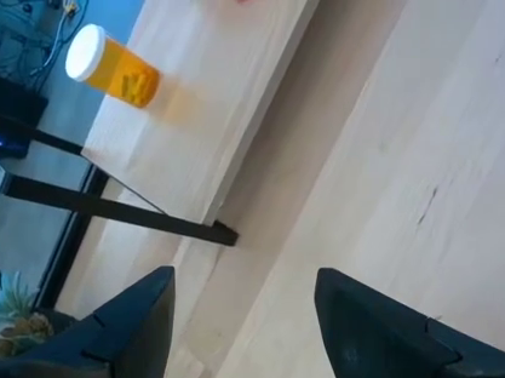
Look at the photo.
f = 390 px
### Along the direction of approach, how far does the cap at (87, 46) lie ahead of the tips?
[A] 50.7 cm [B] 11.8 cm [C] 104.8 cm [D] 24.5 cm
[D]

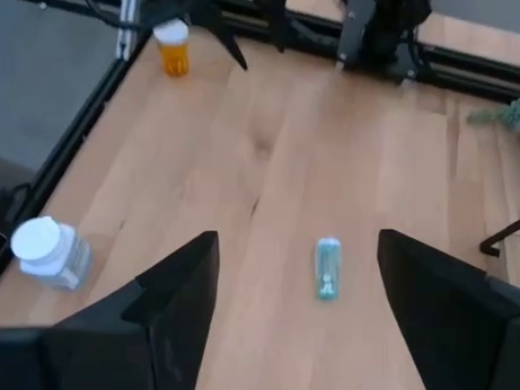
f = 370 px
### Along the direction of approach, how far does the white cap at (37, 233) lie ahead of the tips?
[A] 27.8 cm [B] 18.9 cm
[B]

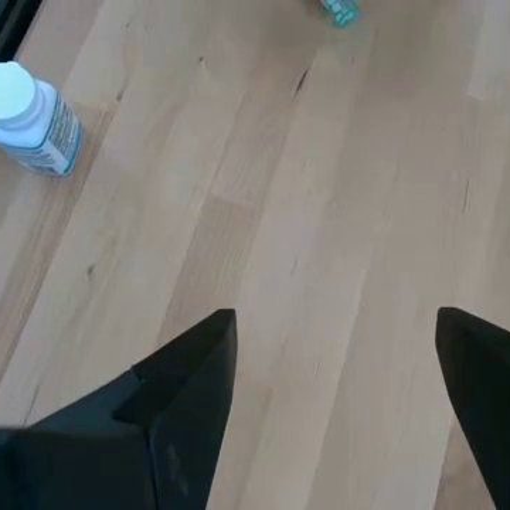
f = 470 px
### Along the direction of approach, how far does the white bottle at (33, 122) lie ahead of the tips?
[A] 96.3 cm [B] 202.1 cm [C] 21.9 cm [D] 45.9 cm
[C]

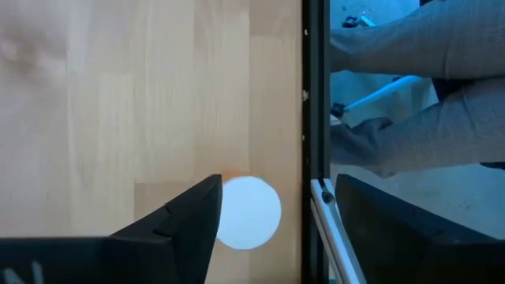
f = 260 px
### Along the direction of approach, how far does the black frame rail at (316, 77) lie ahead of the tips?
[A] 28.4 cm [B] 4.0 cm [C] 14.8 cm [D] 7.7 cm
[C]

